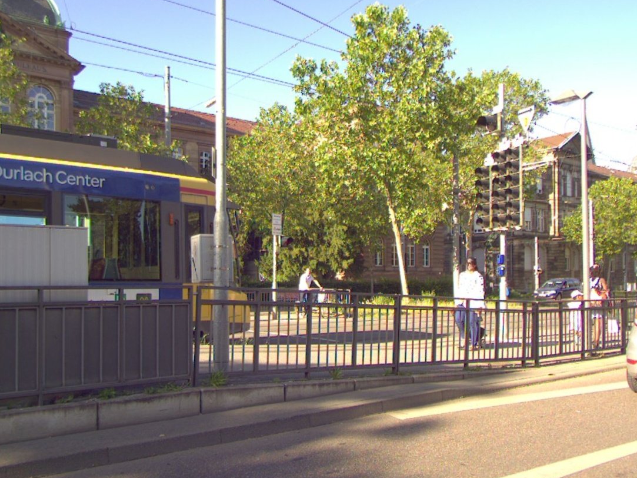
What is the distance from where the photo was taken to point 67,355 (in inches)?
182

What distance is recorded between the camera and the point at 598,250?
8471 centimetres

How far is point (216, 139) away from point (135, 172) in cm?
348

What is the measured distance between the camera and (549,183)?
7553 cm

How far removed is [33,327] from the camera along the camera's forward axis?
4400mm

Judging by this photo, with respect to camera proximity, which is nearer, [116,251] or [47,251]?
[47,251]

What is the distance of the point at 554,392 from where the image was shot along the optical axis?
288 inches

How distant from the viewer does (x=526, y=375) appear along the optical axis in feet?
26.6

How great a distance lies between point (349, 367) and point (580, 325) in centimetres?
542

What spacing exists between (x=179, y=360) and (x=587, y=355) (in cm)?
770

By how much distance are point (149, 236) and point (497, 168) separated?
7723 millimetres

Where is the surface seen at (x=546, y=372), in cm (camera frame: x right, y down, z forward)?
(315, 181, 848)

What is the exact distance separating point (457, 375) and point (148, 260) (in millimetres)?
4902

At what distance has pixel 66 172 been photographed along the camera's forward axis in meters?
8.24

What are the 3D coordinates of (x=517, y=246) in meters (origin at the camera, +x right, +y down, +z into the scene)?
(23.00, 1.02, 71.39)

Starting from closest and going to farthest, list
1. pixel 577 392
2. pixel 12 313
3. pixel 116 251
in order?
pixel 12 313 < pixel 577 392 < pixel 116 251

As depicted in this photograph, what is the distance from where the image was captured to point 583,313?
10.8 meters

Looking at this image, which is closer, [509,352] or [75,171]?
[75,171]

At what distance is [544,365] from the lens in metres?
8.96

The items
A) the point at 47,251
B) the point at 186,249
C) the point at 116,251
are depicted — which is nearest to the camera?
the point at 47,251

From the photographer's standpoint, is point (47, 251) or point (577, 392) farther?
point (577, 392)

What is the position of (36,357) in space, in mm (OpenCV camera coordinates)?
(-2290, 919, 4416)

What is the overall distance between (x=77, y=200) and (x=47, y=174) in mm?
2499
